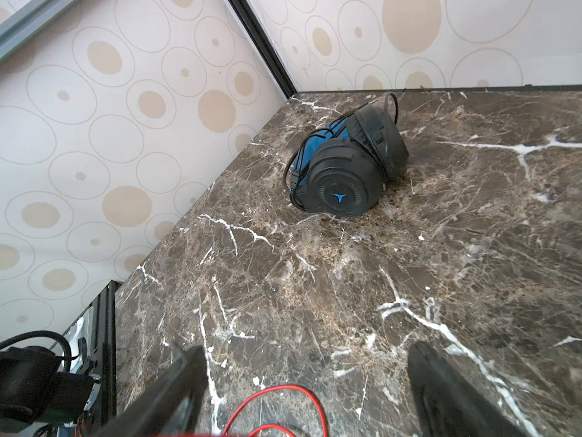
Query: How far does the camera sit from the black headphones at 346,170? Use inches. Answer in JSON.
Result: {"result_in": 11.1}
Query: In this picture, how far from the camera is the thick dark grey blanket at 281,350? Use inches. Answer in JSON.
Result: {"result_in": null}
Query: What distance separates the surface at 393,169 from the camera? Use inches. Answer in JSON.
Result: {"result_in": 11.6}
